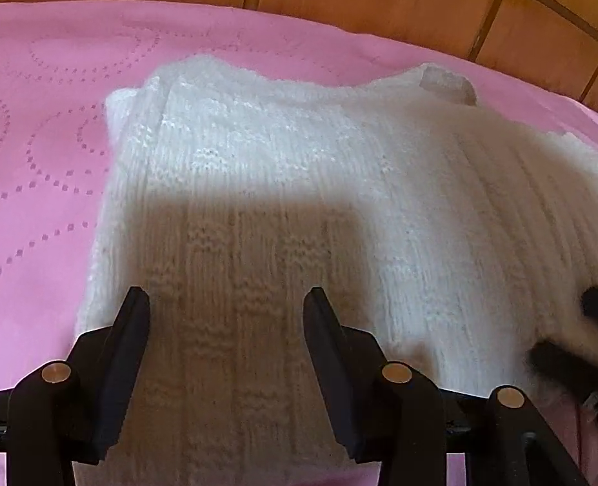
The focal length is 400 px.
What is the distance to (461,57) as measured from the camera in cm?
59.6

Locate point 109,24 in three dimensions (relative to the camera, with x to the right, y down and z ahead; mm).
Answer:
(-195, -230, 334)

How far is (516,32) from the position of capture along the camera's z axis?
56.9 centimetres

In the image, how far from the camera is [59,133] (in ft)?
0.71

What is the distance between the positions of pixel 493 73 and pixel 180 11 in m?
0.50

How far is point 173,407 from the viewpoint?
0.11m

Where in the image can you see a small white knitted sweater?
[325,189]

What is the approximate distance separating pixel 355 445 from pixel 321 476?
57 mm

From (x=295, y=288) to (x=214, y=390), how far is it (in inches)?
1.76

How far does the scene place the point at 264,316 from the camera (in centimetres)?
13.0

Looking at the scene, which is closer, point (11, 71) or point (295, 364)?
point (295, 364)

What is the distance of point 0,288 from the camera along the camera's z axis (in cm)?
14.5

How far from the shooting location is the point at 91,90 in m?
0.26

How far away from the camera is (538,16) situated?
54.4 cm

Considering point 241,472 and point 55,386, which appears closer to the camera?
point 55,386

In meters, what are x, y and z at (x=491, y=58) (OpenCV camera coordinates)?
(0.371, -0.320, 0.609)

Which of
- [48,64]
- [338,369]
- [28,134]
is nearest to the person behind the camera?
[338,369]

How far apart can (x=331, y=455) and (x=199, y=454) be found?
0.04 meters
